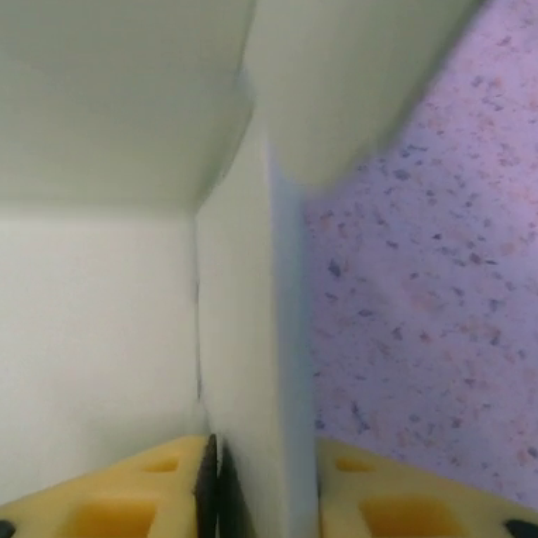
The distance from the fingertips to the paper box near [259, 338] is thirty-three millimetres.
